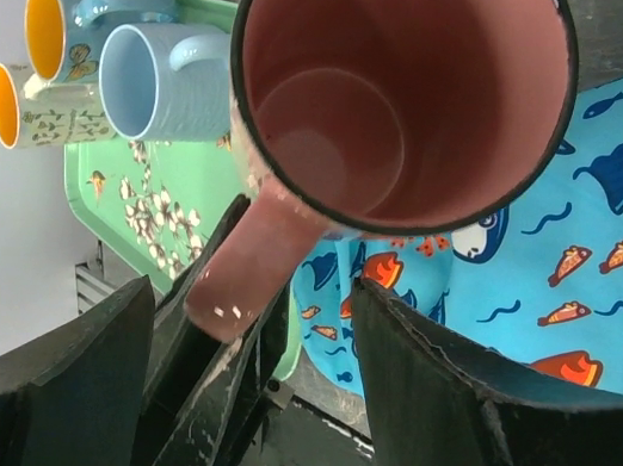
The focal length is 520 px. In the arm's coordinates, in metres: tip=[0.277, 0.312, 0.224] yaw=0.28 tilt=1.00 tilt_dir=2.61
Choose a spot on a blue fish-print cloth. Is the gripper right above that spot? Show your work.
Blue fish-print cloth: at (605, 275)
Going straight down, the gripper lands at: (251, 287)
Error right in the picture ≈ 0.051 m
Error up in the picture ≈ -0.023 m (measured in the arm's xy plane; from this camera angle, the point appears above the landing spot)
Picture right, in the arm's axes = (cos(yaw), sin(yaw)) = (cos(0.28), sin(0.28)) = (0.961, 0.276)
Picture up, in the arm's axes = (-sin(yaw), cos(yaw)) = (-0.276, 0.961)
Move = error right × picture right + error up × picture up = 0.051 × (0.961, 0.276) + (-0.023) × (-0.276, 0.961) = (0.055, -0.008) m
New position = tip + move = (0.277, 0.312) + (0.055, -0.008) = (0.332, 0.304) m
Length of the move = √(0.055² + (-0.008)²) = 0.056 m
Lined up (within 0.02 m)? 0.056 ≥ 0.02, so no
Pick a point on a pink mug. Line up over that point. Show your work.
Pink mug: at (405, 54)
Going straight down, the gripper lands at: (251, 287)
Error right in the picture ≈ 0.006 m
Error up in the picture ≈ 0.069 m
Picture right, in the arm's axes = (cos(yaw), sin(yaw)) = (cos(0.28), sin(0.28)) = (0.961, 0.276)
Picture up, in the arm's axes = (-sin(yaw), cos(yaw)) = (-0.276, 0.961)
Move = error right × picture right + error up × picture up = 0.006 × (0.961, 0.276) + 0.069 × (-0.276, 0.961) = (-0.013, 0.068) m
New position = tip + move = (0.277, 0.312) + (-0.013, 0.068) = (0.264, 0.380) m
Length of the move = √((-0.013)² + 0.068²) = 0.069 m
Lined up already (within 0.02 m)? 0.069 ≥ 0.02, so no
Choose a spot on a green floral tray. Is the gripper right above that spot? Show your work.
Green floral tray: at (152, 191)
Going straight down, the gripper lands at: (251, 287)
Error right in the picture ≈ -0.391 m
Error up in the picture ≈ -0.038 m (measured in the arm's xy plane; from this camera angle, the point appears above the landing spot)
Picture right, in the arm's axes = (cos(yaw), sin(yaw)) = (cos(0.28), sin(0.28)) = (0.961, 0.276)
Picture up, in the arm's axes = (-sin(yaw), cos(yaw)) = (-0.276, 0.961)
Move = error right × picture right + error up × picture up = -0.391 × (0.961, 0.276) + (-0.038) × (-0.276, 0.961) = (-0.365, -0.144) m
New position = tip + move = (0.277, 0.312) + (-0.365, -0.144) = (-0.088, 0.168) m
Length of the move = √((-0.365)² + (-0.144)²) = 0.392 m
Lined up (within 0.02 m)? 0.392 ≥ 0.02, so no
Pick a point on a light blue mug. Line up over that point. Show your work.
Light blue mug: at (165, 81)
Going straight down, the gripper lands at: (251, 287)
Error right in the picture ≈ -0.234 m
Error up in the picture ≈ 0.070 m
Picture right, in the arm's axes = (cos(yaw), sin(yaw)) = (cos(0.28), sin(0.28)) = (0.961, 0.276)
Picture up, in the arm's axes = (-sin(yaw), cos(yaw)) = (-0.276, 0.961)
Move = error right × picture right + error up × picture up = -0.234 × (0.961, 0.276) + 0.070 × (-0.276, 0.961) = (-0.244, 0.003) m
New position = tip + move = (0.277, 0.312) + (-0.244, 0.003) = (0.033, 0.315) m
Length of the move = √((-0.244)² + 0.003²) = 0.244 m
Lined up already (within 0.02 m)? 0.244 ≥ 0.02, so no
